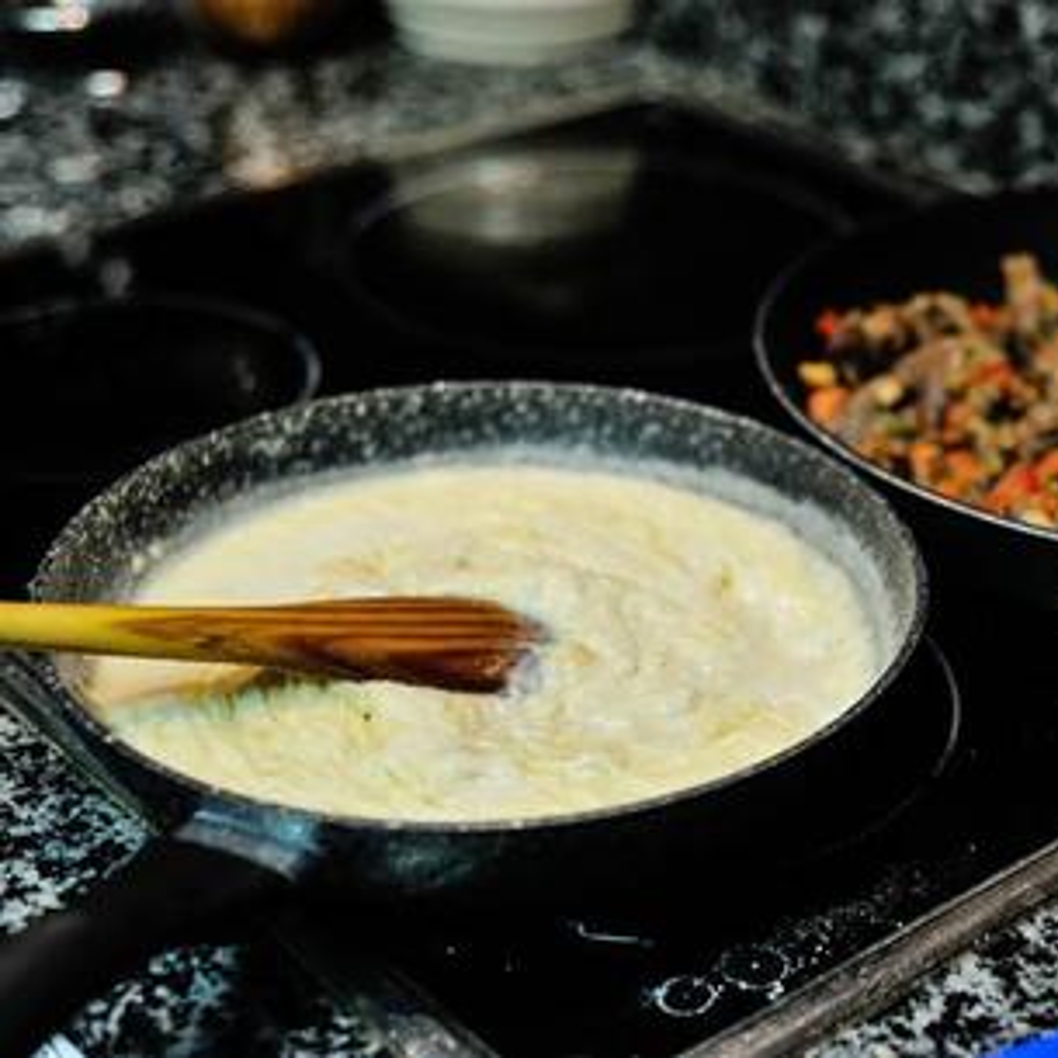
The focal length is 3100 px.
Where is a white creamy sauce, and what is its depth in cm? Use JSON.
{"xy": [594, 698], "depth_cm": 85.5}
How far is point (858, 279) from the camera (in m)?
1.095
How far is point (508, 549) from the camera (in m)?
0.914
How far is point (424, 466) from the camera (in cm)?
95.2
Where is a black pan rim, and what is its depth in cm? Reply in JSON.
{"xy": [539, 820], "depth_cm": 77.3}
